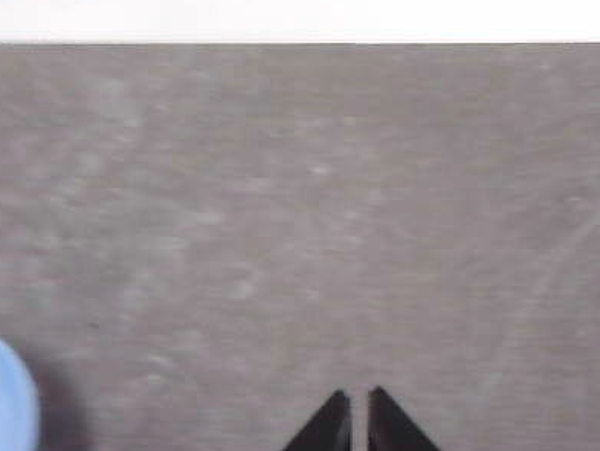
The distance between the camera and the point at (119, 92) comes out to 603 mm.
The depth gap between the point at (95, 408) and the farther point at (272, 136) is 221 mm.
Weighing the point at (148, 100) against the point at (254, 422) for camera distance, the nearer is the point at (254, 422).
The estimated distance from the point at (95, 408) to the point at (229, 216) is 157 mm.
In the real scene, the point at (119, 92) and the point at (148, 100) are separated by 33 mm, point to point.
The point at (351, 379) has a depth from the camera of 296 mm.
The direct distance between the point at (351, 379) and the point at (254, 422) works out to 46 mm.
